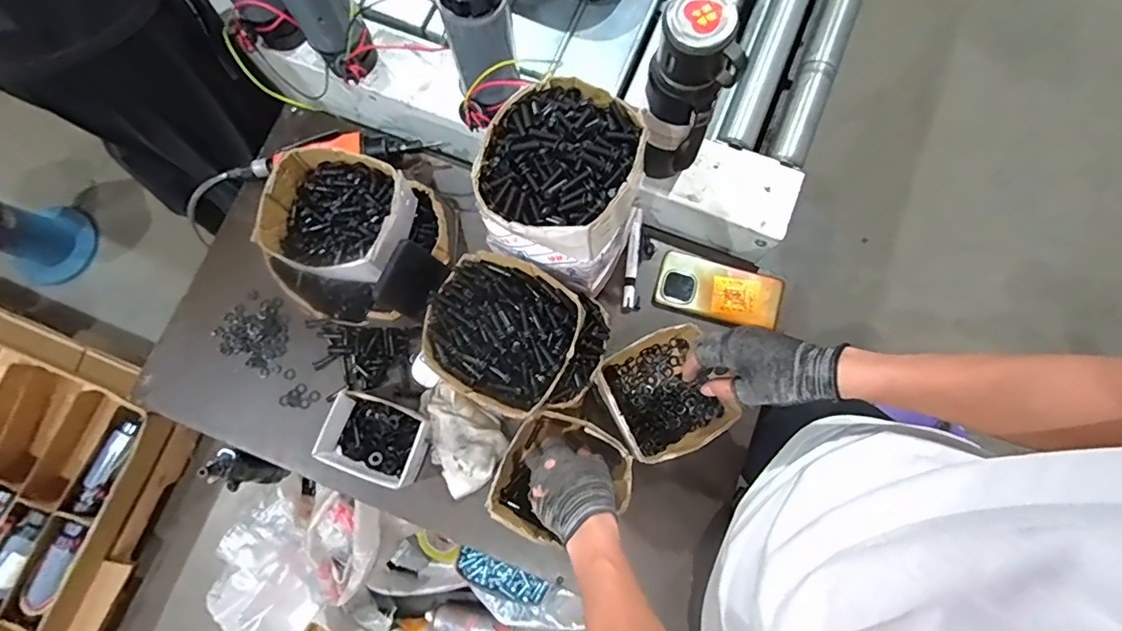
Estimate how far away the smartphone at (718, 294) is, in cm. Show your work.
Edges: (657, 277), (779, 310)
True size across the view ≈ 17.2 cm
Apparent size = √((779 - 657)² + (310 - 277)²) = 126 px
Focal length ≈ 510 px
Distance = focal length × true size / apparent size = 510 × 17.2 / 126 = 69.6 cm
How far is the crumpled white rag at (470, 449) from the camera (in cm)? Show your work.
Edges: (435, 384), (488, 481)
True size across the view ≈ 14.2 cm
Apparent size = √((488 - 435)² + (481 - 384)²) = 111 px
Distance = focal length × true size / apparent size = 510 × 14.2 / 111 = 65.2 cm
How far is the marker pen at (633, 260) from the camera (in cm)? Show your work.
Edges: (634, 208), (629, 312)
True size across the view ≈ 14.3 cm
Apparent size = √((634 - 629)² + (312 - 208)²) = 104 px
Distance = focal length × true size / apparent size = 510 × 14.3 / 104 = 70.1 cm
